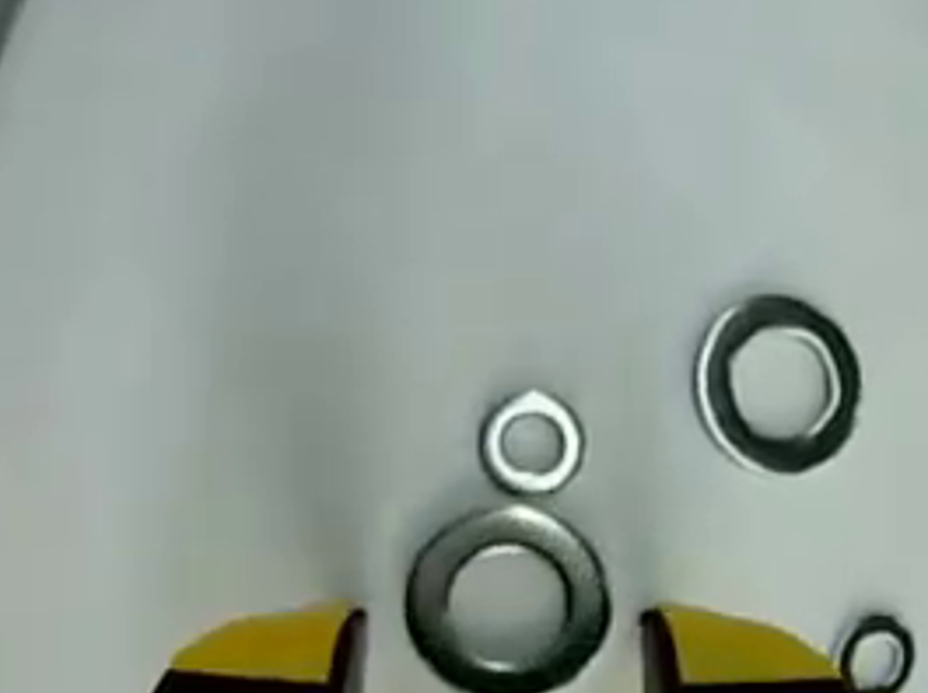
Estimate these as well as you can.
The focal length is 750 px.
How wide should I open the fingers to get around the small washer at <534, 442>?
1.8 cm
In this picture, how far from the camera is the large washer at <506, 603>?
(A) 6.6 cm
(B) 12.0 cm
B
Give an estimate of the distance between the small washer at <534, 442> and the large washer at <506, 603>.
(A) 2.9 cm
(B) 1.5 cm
A
